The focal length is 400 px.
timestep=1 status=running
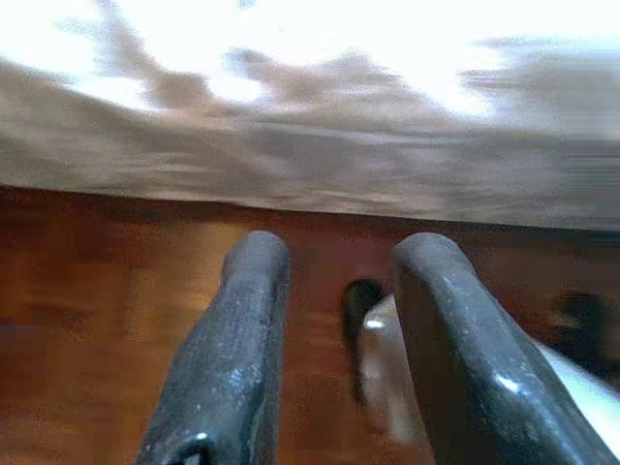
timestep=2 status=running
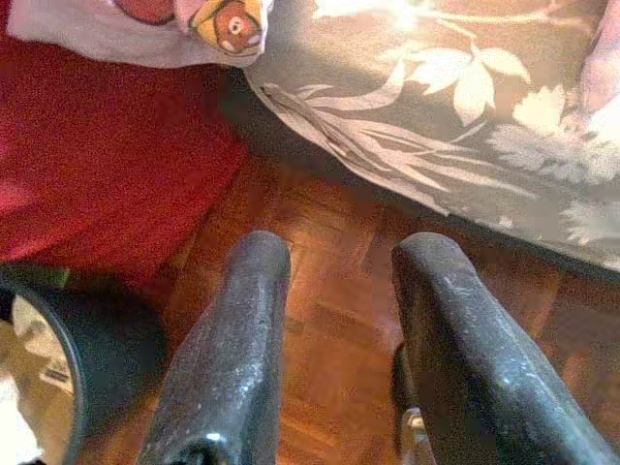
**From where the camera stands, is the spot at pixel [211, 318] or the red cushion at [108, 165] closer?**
the spot at pixel [211, 318]

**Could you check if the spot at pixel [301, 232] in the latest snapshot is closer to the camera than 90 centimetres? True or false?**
true

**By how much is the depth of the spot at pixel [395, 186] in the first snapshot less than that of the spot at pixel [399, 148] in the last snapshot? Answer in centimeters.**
5.3 centimetres

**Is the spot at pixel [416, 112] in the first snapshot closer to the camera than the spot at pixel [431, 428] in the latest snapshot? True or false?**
false

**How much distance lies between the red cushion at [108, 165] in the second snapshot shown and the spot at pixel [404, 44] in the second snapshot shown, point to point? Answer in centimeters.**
approx. 34.8 centimetres

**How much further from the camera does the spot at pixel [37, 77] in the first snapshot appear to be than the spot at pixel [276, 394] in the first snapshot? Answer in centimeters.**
approx. 20.4 centimetres

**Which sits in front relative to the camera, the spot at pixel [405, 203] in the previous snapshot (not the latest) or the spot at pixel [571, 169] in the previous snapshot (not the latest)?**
the spot at pixel [571, 169] in the previous snapshot (not the latest)

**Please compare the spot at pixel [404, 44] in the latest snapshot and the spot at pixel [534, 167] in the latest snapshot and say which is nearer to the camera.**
the spot at pixel [404, 44] in the latest snapshot

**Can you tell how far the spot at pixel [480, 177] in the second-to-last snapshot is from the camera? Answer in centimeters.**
approx. 31.7 centimetres

